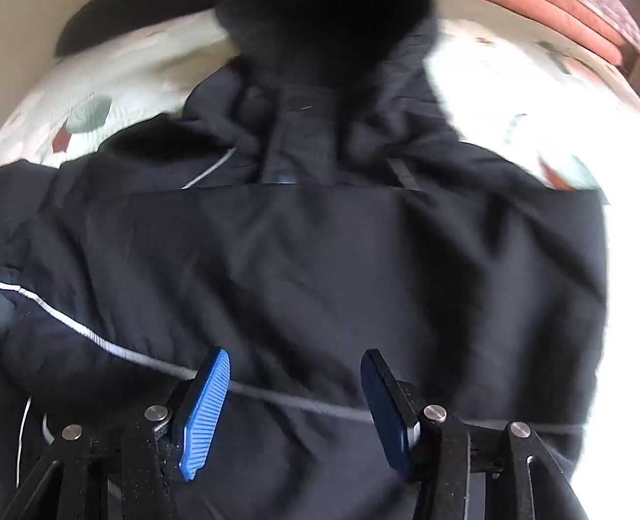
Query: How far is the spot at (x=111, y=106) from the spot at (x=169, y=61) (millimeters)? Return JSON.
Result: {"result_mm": 94}
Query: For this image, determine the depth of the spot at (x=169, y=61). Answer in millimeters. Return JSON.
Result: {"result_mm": 295}
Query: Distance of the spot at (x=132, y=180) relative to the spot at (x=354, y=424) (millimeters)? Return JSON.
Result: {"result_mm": 226}
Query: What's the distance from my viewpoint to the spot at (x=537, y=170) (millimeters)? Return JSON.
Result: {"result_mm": 211}
